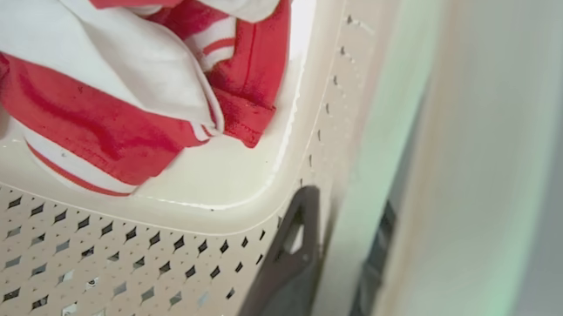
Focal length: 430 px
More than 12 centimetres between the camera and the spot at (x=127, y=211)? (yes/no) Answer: yes
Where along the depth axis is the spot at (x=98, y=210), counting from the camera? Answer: approximately 25.7 centimetres
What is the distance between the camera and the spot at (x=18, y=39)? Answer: approximately 18.0 centimetres
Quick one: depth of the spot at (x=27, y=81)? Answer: approximately 21.3 centimetres
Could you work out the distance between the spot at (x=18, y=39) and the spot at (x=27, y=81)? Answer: approximately 3.8 centimetres
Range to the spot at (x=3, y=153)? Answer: approximately 24.8 centimetres
